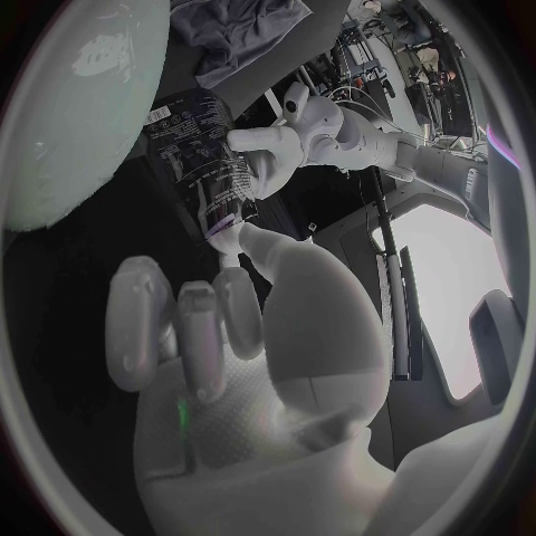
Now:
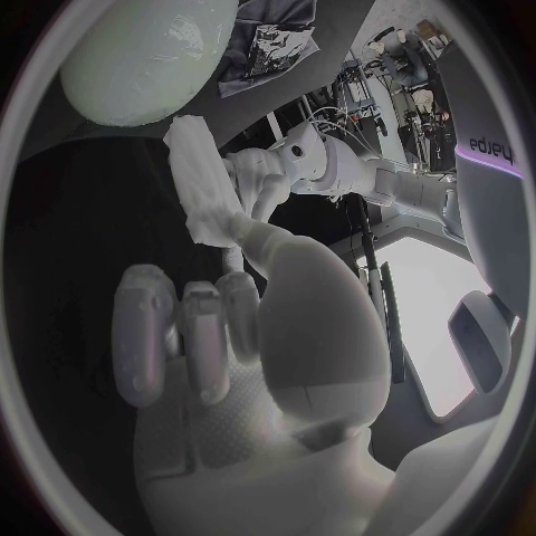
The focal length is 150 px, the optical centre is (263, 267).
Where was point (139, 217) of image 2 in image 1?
[142, 232]
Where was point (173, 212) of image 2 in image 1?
[177, 216]
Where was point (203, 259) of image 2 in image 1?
[214, 257]
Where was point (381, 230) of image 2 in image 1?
[396, 197]
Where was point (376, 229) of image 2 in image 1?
[391, 197]
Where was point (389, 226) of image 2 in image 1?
[404, 192]
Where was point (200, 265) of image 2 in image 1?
[211, 263]
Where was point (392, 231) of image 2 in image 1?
[408, 198]
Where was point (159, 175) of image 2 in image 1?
[157, 182]
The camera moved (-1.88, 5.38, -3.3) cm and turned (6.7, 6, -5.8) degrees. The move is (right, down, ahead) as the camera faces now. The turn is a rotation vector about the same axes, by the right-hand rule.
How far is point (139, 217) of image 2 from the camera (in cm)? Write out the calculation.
In image 1: (142, 232)
Lens distortion: too large to triangulate
Depth by eye ≈ 48.3 cm
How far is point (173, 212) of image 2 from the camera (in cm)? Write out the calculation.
In image 1: (177, 216)
Lens distortion: too large to triangulate
Depth by eye ≈ 68.5 cm
